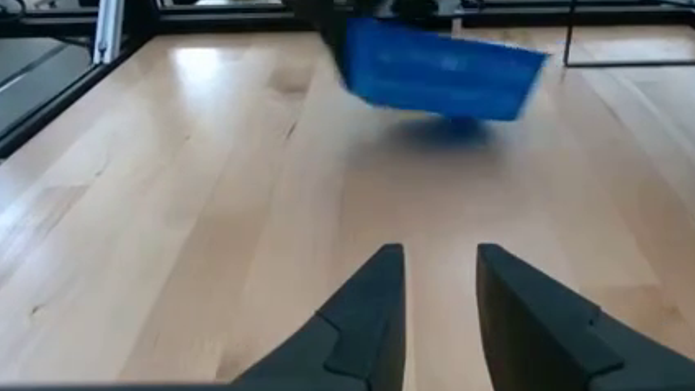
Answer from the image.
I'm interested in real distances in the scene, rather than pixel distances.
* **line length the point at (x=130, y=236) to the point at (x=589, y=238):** 0.299 metres
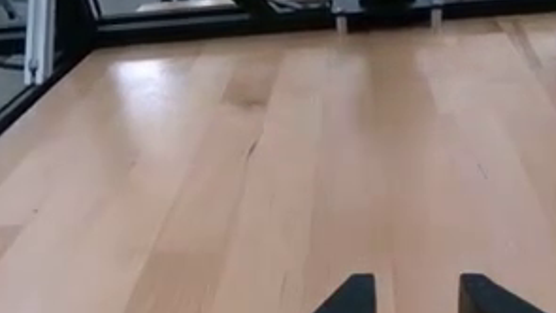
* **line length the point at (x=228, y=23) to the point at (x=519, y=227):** 0.524 metres
